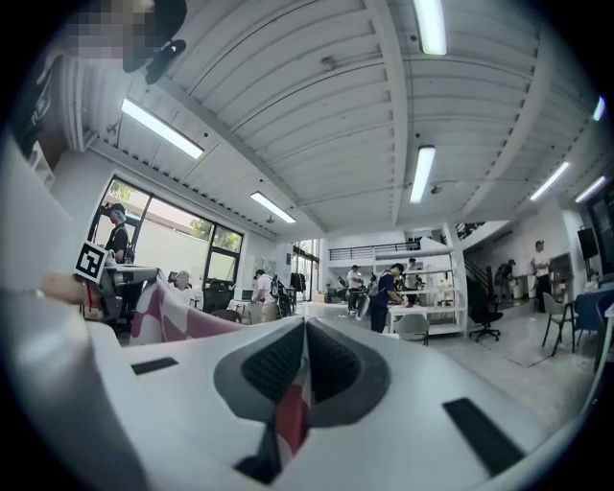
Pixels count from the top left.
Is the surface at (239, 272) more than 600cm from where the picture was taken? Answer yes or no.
No.

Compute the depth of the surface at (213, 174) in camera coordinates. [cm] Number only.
220.5

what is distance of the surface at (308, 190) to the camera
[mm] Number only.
2701

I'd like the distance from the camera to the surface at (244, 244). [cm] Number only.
406.4

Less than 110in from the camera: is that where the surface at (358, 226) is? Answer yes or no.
No.

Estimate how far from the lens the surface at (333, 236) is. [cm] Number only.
429.0

